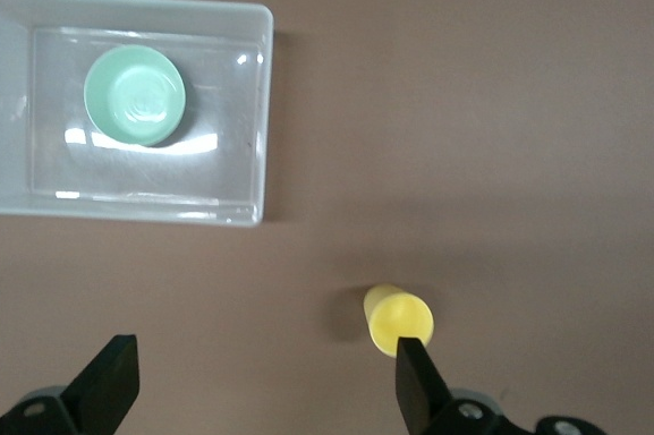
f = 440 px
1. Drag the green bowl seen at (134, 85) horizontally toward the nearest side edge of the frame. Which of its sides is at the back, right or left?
Right
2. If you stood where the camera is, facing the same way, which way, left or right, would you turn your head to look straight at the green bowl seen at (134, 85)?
Left
